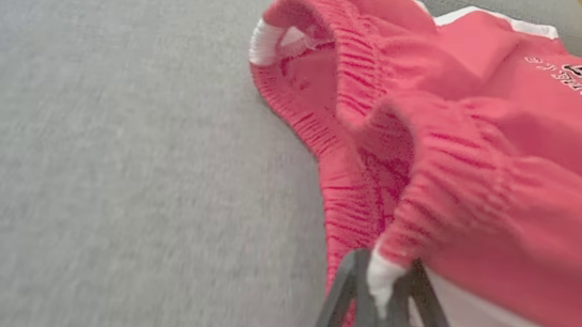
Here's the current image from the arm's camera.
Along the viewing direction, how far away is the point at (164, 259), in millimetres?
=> 163
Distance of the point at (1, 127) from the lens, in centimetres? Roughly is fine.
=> 19
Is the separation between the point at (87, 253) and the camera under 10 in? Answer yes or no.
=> yes
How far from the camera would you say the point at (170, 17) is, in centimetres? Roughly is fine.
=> 27
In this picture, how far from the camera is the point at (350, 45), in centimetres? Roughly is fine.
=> 18
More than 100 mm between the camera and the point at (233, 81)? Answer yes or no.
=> yes
